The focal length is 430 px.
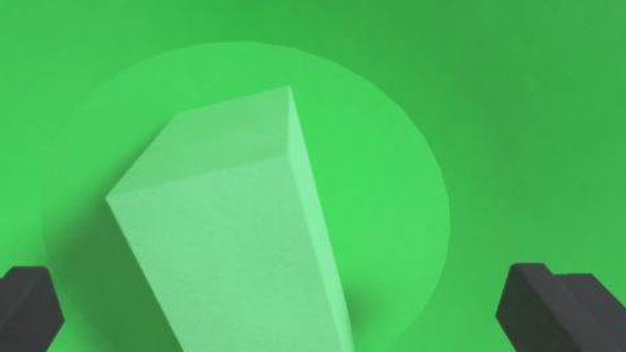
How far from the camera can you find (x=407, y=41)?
93 mm

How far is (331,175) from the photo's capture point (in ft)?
0.361

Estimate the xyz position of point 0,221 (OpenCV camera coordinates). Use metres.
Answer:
(-0.081, 0.012, 0.108)

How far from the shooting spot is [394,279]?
0.125m

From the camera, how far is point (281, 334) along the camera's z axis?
0.244ft

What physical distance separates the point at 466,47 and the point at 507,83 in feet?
0.039

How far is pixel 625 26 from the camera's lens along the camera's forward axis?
0.079 m

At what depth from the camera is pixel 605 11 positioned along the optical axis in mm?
79

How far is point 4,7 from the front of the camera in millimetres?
82

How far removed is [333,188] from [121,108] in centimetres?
5.5

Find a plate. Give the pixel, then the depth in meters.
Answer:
(398, 122), 0.105 meters

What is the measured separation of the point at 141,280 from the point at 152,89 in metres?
0.056

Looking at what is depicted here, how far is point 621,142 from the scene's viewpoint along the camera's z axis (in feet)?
0.300

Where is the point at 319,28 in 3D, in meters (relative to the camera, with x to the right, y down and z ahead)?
(0.001, -0.031, 0.093)

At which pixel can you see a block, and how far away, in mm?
(244,264), 68 mm
